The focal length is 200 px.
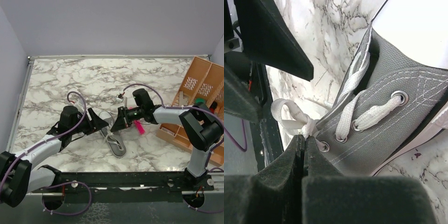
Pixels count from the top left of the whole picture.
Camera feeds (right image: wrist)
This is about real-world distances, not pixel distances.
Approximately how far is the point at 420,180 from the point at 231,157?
0.59 m

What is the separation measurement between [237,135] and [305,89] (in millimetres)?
353

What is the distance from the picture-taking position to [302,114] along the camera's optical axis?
0.15m

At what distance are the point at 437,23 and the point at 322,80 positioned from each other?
15.7 centimetres

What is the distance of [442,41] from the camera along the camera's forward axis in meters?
0.11

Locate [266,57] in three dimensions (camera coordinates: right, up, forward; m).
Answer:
(-0.060, 0.048, 0.170)

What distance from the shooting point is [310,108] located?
0.27 metres

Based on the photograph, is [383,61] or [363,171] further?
[363,171]

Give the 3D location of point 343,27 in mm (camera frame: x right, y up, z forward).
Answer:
(7, 91, 220)

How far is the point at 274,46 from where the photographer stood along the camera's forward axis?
0.523 ft

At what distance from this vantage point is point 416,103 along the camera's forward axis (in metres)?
0.12

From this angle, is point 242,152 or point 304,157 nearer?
point 304,157

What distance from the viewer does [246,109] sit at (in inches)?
4.56

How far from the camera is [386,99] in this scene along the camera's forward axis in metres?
0.12

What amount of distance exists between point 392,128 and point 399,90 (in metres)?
0.02

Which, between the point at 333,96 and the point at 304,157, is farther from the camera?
the point at 333,96

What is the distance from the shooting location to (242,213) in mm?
29
